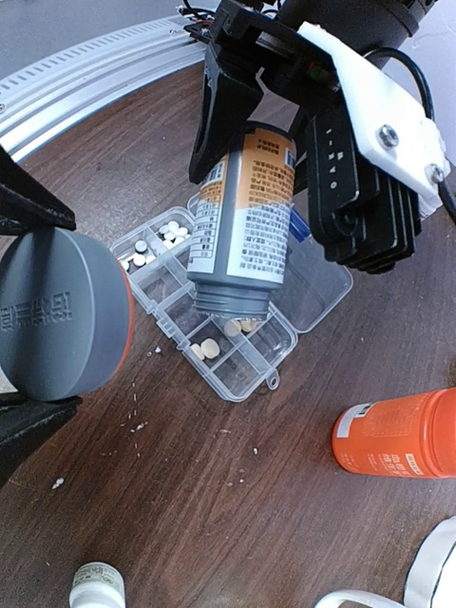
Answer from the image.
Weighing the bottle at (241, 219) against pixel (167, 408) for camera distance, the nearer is the bottle at (241, 219).
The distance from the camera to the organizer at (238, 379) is 20 cm.
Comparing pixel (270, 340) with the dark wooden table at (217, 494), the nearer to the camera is the dark wooden table at (217, 494).
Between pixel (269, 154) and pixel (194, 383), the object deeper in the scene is pixel (194, 383).
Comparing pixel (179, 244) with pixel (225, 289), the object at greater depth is pixel (179, 244).
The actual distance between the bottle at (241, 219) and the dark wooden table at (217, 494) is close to 16 cm.
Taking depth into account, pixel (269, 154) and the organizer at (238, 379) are 14 cm apart.
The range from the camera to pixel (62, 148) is 22 cm.
